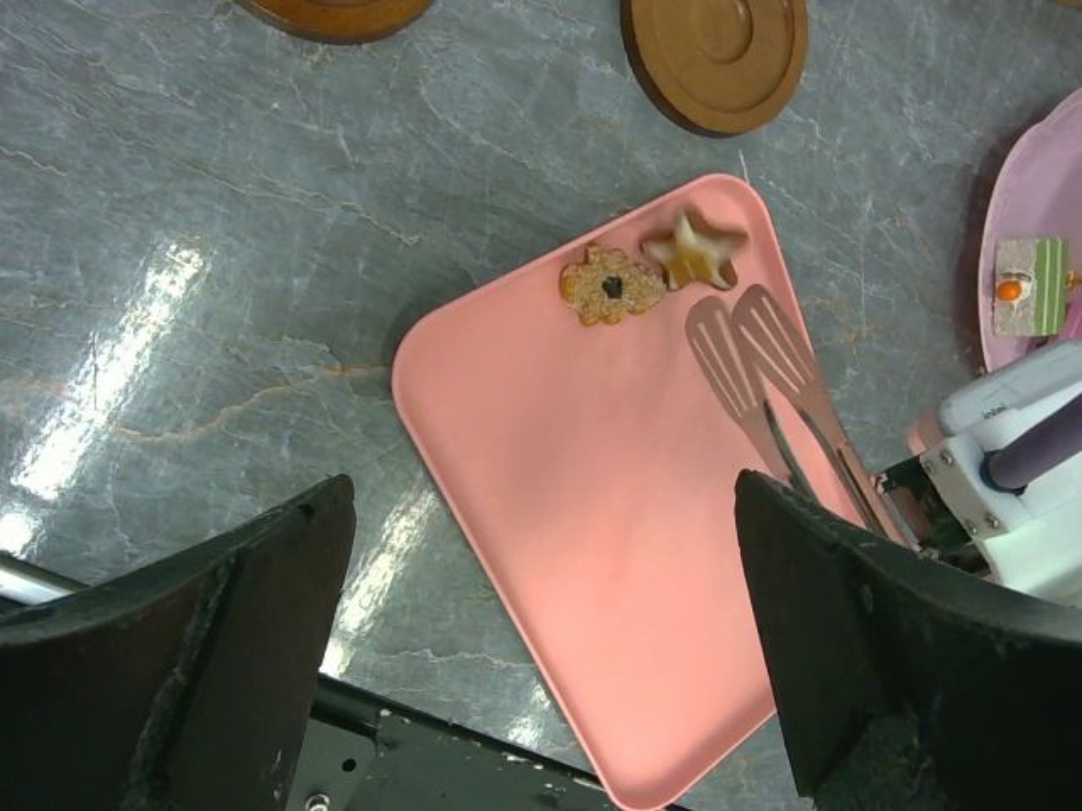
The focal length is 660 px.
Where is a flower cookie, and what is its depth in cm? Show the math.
Position in the image: (611, 288)
Edge pixels: (576, 310), (636, 263)
Apparent size = sqrt((636 - 576)^2 + (310 - 263)^2) = 76 px
Physical size ≈ 3.7 cm
Distance from the camera = focal length * physical size / apparent size = 660 * 3.7 / 76 = 32.1 cm
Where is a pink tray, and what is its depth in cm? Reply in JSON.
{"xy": [584, 455], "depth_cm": 33.7}
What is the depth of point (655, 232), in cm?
33.6
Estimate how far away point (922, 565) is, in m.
0.09
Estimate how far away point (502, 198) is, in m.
0.30
